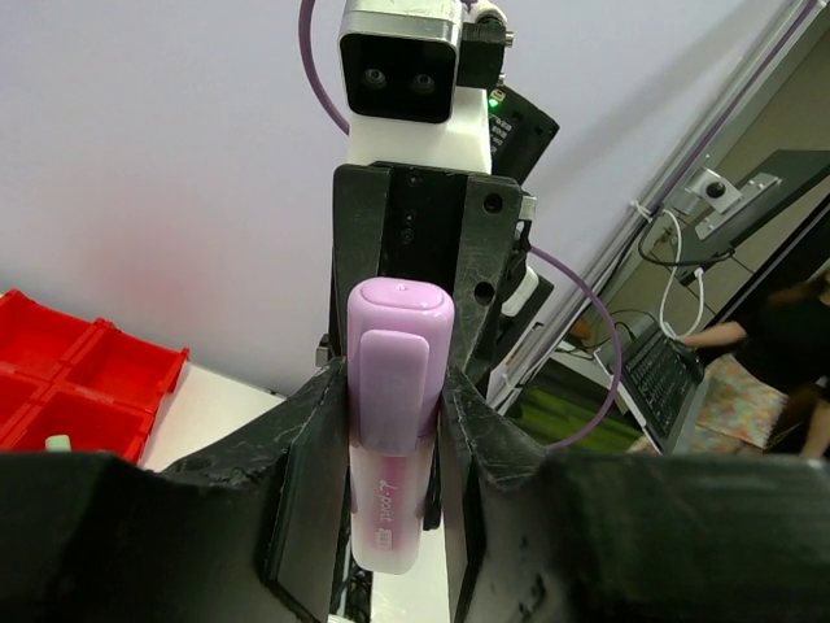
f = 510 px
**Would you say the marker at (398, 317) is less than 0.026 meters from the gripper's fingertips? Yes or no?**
no

